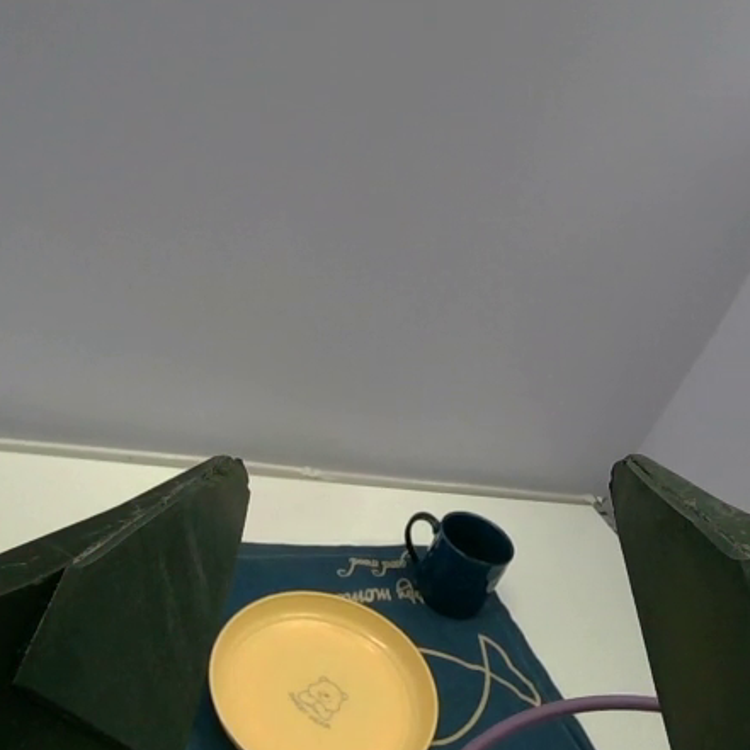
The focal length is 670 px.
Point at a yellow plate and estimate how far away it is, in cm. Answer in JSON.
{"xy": [320, 686], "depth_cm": 57.3}
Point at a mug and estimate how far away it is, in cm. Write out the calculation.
Location: (463, 563)
Edge pixels: (459, 512), (459, 618)
Apparent size = 618 - 512 = 106 px
Real size ≈ 11.5 cm
Depth = focal length · real size / apparent size = 670 · 11.5 / 106 = 72.7 cm
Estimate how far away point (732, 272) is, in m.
0.987
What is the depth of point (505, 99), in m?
0.707
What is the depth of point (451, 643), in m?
0.690
